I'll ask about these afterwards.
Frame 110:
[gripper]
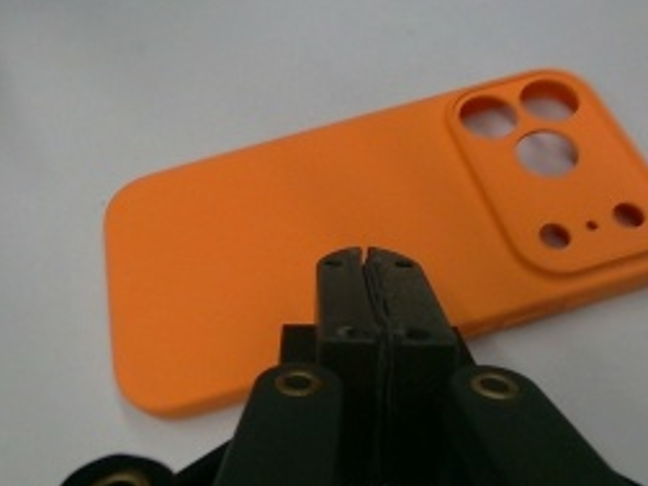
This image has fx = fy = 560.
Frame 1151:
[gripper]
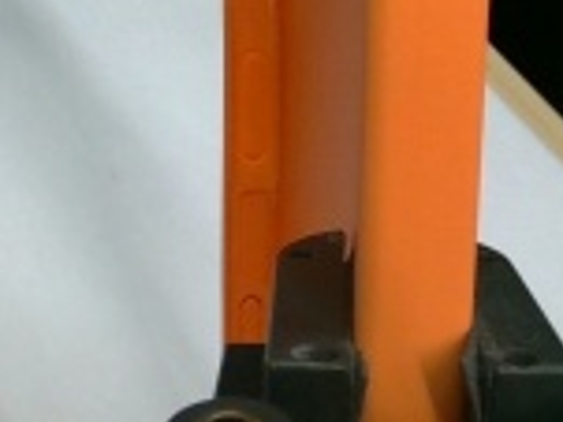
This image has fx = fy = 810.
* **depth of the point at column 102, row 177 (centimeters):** 23.7
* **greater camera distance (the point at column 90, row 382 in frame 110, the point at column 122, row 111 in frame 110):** point at column 122, row 111 in frame 110
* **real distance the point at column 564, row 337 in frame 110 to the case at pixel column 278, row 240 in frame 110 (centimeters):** 7.9
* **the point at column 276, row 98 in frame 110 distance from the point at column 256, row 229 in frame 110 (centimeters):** 6.3
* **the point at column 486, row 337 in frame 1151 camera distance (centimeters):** 7.2
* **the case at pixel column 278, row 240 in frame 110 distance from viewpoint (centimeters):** 15.4
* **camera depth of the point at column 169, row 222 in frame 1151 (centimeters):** 23.8
